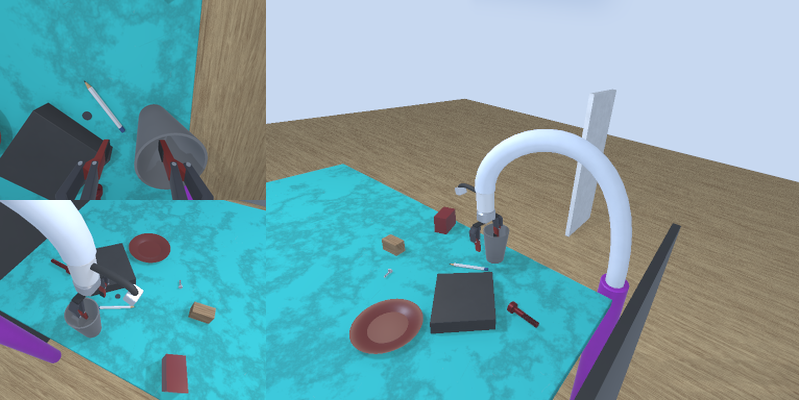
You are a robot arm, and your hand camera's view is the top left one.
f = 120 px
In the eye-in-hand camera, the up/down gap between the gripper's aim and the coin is 1.3 cm up.
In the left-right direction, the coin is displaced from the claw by 9.6 cm left.
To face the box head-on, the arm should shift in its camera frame down.
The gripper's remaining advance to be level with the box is 3.6 cm.
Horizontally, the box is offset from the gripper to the left.
